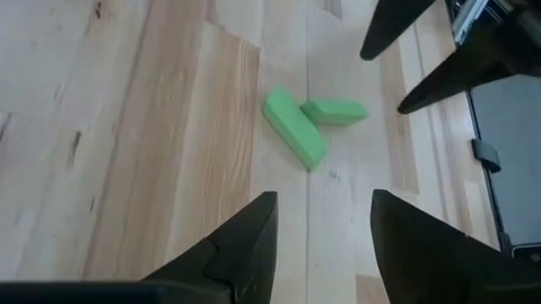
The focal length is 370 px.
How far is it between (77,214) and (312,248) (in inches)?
5.33

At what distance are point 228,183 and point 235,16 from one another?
12.2cm

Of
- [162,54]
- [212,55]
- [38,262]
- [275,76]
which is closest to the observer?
[38,262]

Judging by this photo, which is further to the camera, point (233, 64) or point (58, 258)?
point (233, 64)

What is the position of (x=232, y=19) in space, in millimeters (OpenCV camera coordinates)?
(-27, -92, 255)

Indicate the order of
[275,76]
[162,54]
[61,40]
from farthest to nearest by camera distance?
[275,76]
[162,54]
[61,40]

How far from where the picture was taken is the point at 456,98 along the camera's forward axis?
441 millimetres

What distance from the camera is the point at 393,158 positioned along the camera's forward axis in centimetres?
31.9

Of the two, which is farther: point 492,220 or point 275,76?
point 492,220

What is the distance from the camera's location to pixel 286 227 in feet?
0.746

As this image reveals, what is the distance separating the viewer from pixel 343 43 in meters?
0.330

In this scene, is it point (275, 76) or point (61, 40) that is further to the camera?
point (275, 76)

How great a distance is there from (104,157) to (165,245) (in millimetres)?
51

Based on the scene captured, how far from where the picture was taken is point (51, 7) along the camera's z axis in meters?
0.185

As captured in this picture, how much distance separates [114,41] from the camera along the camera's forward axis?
199 millimetres

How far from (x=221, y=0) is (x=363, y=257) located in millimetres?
206

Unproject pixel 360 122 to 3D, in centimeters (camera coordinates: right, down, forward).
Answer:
(7.7, -2.5, 30.7)

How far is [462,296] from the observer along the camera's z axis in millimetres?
59

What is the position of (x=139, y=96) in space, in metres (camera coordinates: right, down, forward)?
(-0.069, -0.029, 0.198)

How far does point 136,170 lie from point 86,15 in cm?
8.6

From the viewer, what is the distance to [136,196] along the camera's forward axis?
0.594 feet

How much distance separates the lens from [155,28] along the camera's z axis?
0.711 feet

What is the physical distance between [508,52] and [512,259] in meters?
0.132
